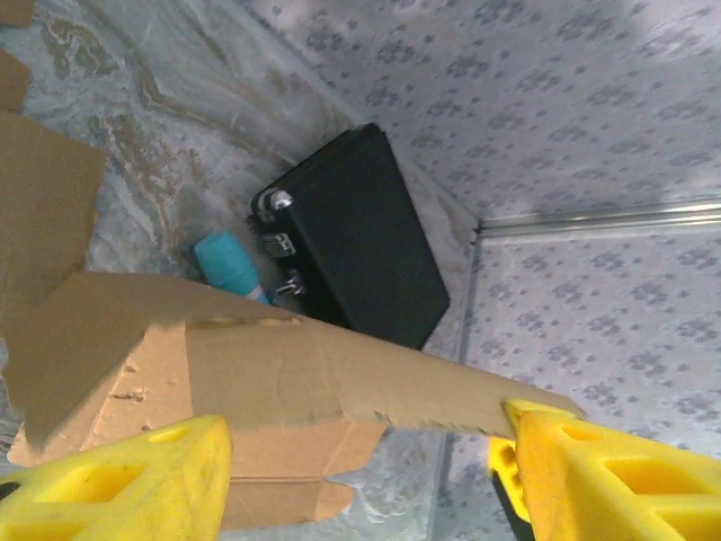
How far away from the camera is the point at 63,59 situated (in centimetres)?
35.0

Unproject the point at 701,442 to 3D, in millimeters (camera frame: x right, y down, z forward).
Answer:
(476, 243, 621)

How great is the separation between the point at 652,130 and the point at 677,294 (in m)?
0.287

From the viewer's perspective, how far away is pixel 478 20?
1.494ft

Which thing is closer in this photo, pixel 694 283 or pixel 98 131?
pixel 98 131

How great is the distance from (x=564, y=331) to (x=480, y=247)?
25.1cm

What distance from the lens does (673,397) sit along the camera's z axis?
0.657 meters

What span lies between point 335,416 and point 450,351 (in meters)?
0.676

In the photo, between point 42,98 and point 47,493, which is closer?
point 47,493

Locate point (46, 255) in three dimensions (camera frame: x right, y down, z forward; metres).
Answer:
(-0.241, -0.012, 0.330)

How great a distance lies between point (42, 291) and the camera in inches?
12.85

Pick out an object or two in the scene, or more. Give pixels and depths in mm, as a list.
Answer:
- teal cylinder (231,263): 416 mm
- black case (355,237): 513 mm
- paper box (283,361): 162 mm

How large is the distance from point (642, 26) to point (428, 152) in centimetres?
34.0

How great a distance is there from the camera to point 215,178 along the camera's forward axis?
450mm

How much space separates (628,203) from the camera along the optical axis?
74.7 centimetres

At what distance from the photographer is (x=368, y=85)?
58.5 centimetres

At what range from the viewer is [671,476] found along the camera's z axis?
0.067m

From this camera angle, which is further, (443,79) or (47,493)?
(443,79)
